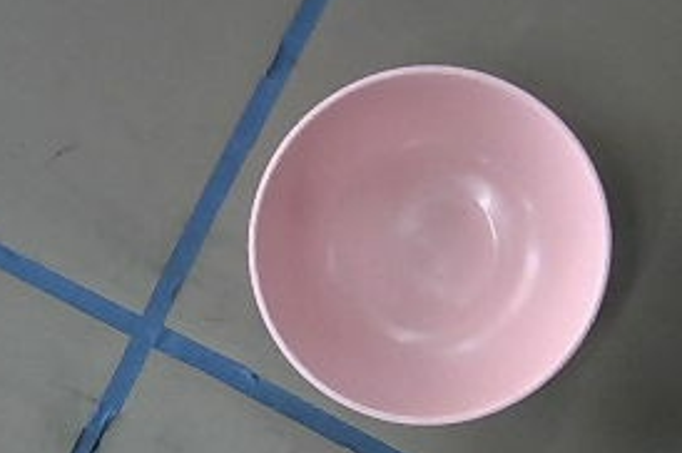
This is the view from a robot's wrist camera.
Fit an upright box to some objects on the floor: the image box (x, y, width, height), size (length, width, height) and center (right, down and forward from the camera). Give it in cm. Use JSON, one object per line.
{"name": "pink bowl", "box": [249, 65, 361, 361], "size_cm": [13.2, 13.1, 5.0], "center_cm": [3.5, 0.9, 46.0]}

